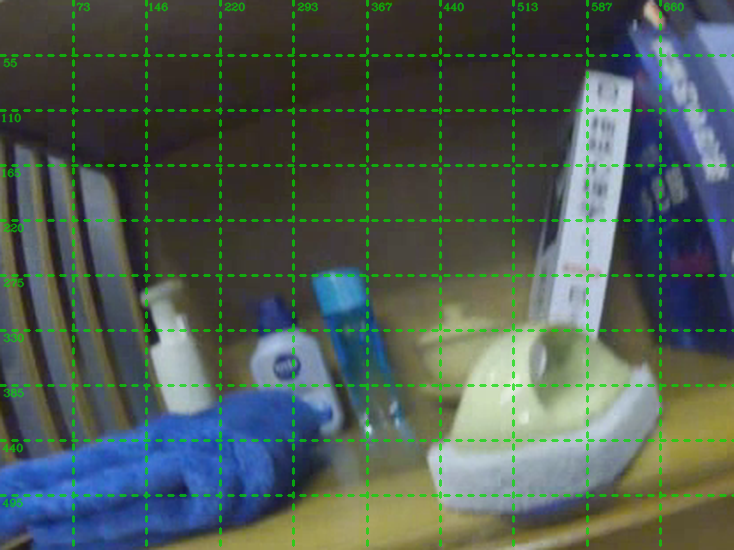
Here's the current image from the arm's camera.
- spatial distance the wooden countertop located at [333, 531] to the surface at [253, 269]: 38.5 cm
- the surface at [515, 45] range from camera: 52.8 cm
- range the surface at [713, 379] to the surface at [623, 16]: 41.9 cm
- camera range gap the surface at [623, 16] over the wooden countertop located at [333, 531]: 27.7 cm
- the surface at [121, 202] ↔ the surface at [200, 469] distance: 43.1 cm
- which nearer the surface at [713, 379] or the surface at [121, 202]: the surface at [713, 379]
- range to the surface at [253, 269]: 55.2 cm
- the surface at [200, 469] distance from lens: 23.8 cm
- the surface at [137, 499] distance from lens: 24.2 cm
